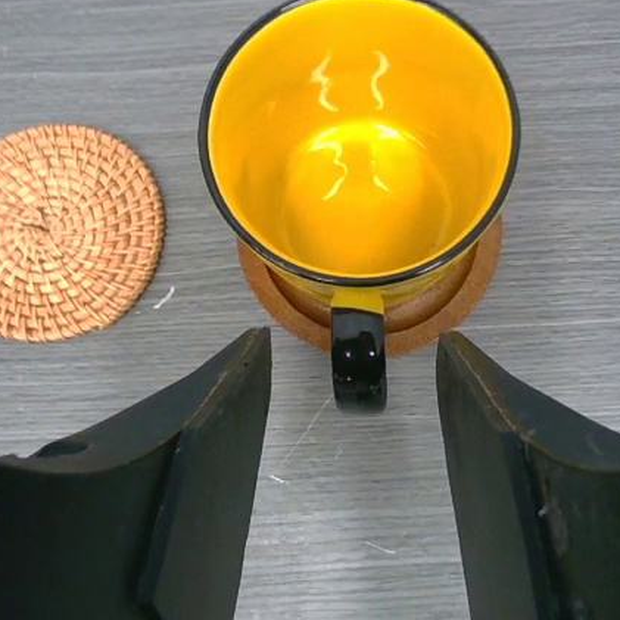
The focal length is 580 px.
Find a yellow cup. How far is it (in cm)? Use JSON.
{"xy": [360, 122], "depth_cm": 21.7}
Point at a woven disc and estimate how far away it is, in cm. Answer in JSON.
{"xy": [52, 221], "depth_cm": 24.8}
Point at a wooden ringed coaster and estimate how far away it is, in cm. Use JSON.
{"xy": [416, 324], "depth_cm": 23.3}
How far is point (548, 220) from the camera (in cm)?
24.8
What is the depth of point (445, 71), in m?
0.17
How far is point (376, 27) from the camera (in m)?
0.17
